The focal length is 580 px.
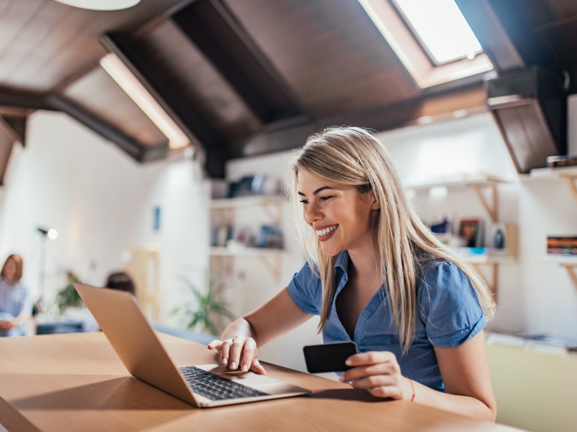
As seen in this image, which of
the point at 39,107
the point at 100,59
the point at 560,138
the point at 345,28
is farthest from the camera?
the point at 39,107

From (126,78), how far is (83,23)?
4.16 ft

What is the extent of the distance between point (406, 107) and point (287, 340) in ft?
6.84

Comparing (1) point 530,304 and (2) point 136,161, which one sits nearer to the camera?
(1) point 530,304

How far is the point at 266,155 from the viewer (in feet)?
17.8

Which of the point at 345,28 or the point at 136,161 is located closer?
the point at 345,28

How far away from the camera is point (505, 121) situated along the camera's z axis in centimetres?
326

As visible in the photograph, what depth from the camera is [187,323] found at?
6.11 meters

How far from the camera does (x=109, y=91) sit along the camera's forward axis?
6408 millimetres

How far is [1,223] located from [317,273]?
1139 cm

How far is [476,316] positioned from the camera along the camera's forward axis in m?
1.36

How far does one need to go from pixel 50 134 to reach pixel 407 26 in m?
6.82

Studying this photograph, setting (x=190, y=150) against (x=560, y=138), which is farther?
(x=190, y=150)

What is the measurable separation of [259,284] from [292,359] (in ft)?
3.17

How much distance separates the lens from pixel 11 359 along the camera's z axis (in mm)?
1413

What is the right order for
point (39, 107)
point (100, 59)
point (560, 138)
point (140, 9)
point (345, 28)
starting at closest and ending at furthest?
point (560, 138) < point (345, 28) < point (140, 9) < point (100, 59) < point (39, 107)

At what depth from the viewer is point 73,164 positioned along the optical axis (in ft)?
28.2

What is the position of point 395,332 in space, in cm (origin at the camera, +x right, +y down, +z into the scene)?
(26, 29, 145)

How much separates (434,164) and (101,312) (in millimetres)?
3072

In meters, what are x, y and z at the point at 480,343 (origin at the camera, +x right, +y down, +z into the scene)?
(0.44, 0.29, 1.34)

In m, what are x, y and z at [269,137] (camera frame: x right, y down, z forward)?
(-0.17, -0.71, 5.29)

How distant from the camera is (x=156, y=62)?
5412mm

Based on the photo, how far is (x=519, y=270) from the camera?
342 centimetres
